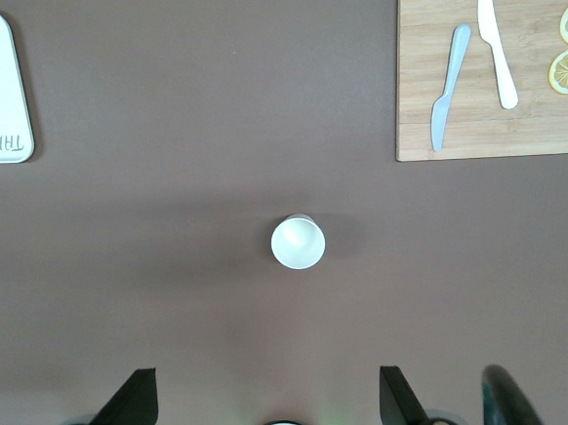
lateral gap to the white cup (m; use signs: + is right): 0.023
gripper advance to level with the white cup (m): 0.433
